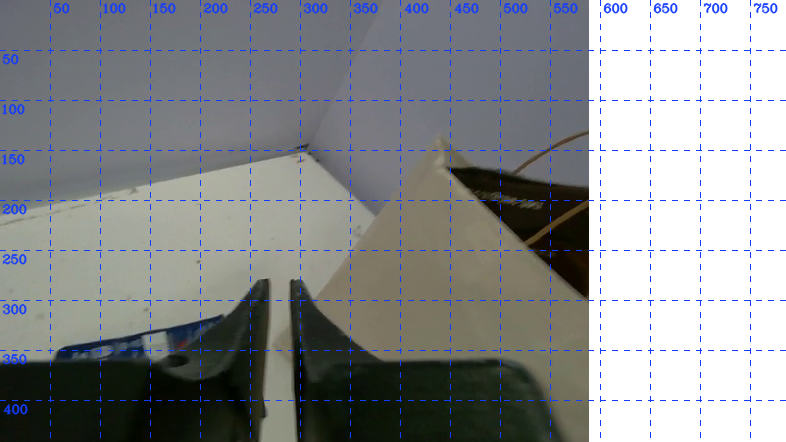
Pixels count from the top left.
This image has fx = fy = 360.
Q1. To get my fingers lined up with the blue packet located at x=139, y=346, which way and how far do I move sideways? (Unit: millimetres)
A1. left by 175

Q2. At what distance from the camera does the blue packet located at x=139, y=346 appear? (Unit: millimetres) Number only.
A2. 407

